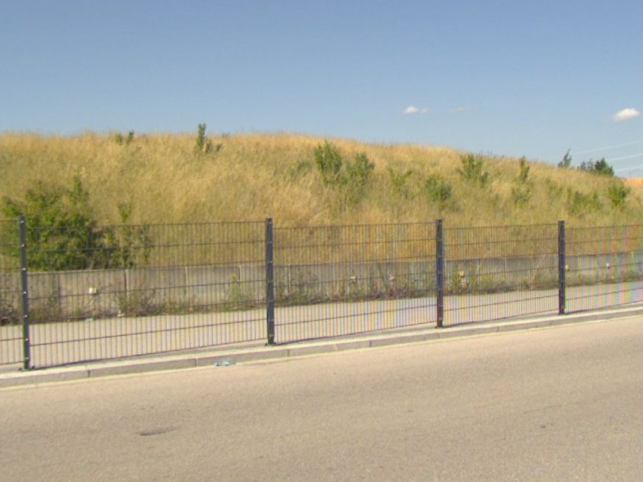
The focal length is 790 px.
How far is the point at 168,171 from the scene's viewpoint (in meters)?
21.8

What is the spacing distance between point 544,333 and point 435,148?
1229 inches

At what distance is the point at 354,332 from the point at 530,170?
29079 mm

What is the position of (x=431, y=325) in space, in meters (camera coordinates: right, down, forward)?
(1.41, 1.03, 10.05)

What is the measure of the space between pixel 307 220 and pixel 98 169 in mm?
5652

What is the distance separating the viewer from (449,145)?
1676 inches

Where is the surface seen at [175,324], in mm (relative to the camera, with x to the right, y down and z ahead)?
(-2024, 1109, 11041)

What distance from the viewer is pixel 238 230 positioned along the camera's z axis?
61.4 feet

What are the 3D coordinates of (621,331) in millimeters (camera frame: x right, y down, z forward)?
(3892, 1123, 10179)

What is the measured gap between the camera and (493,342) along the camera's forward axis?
29.8 ft

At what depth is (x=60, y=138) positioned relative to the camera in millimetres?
24427

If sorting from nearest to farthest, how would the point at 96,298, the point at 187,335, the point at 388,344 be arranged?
the point at 388,344 → the point at 187,335 → the point at 96,298

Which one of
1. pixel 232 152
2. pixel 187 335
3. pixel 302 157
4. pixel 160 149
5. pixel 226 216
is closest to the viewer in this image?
pixel 187 335

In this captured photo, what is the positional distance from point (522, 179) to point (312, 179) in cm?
1243

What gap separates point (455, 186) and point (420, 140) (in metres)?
12.9

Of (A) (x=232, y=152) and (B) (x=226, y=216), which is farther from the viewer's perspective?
(A) (x=232, y=152)

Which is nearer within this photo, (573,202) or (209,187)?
(209,187)

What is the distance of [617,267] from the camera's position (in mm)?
20942

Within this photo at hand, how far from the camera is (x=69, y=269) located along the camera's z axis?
43.8 ft

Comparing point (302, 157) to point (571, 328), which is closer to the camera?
point (571, 328)

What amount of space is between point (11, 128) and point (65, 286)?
1359cm

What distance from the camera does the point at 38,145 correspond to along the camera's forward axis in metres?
24.3

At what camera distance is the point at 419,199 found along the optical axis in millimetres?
26658
